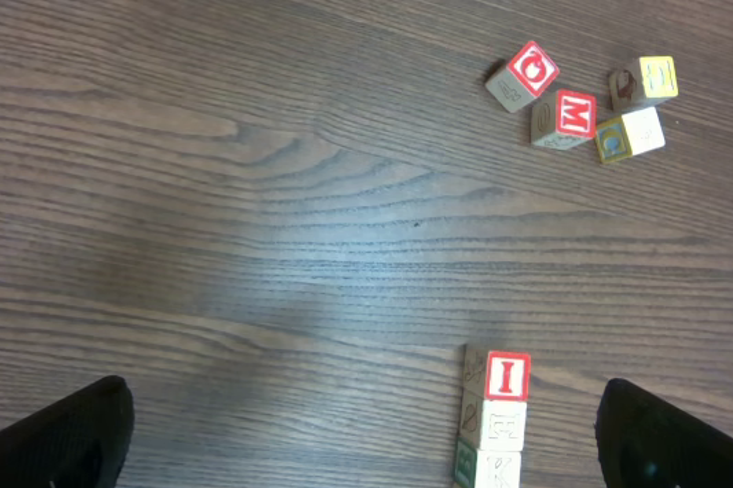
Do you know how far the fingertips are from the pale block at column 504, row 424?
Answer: Approx. 216 mm.
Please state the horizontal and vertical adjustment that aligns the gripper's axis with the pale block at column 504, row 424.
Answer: 90 mm to the right, then 148 mm down.
